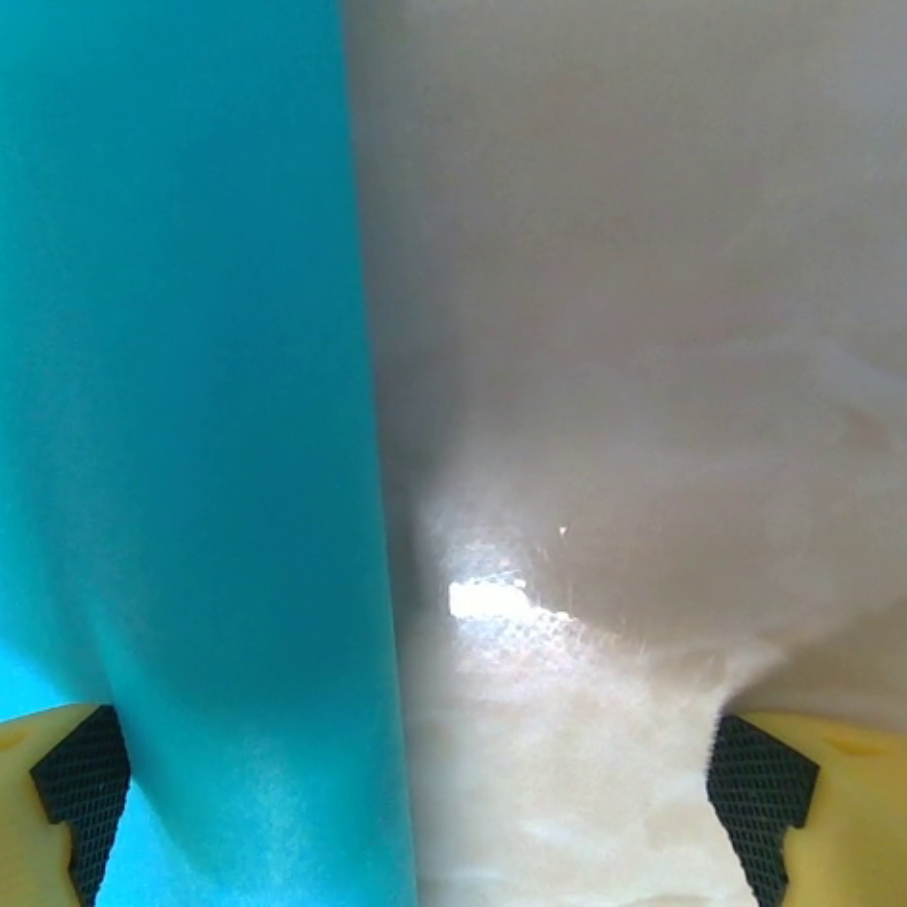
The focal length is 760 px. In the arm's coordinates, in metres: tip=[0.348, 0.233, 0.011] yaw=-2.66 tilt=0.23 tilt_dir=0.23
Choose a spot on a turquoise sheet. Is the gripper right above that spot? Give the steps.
Turquoise sheet: pixel (93, 455)
Spot straight below the gripper: (437, 713)
Offset right in the image ≈ -0.039 m
Offset up in the image ≈ 0.036 m
Image right, in the arm's axes = (cos(yaw), sin(yaw)) = (cos(-2.66), sin(-2.66)) = (-0.886, -0.463)
Image up, in the arm's axes = (-sin(yaw), cos(yaw)) = (0.463, -0.886)
Move = offset right × image right + offset up × image up = -0.039 × (-0.886, -0.463) + 0.036 × (0.463, -0.886) = (0.051, -0.014) m
Target = tip + move = (0.348, 0.233) + (0.051, -0.014) = (0.399, 0.219) m
Length of the move = √(0.051² + (-0.014)²) = 0.053 m
Lined up (within 0.02 m)? 0.053 ≥ 0.02, so no
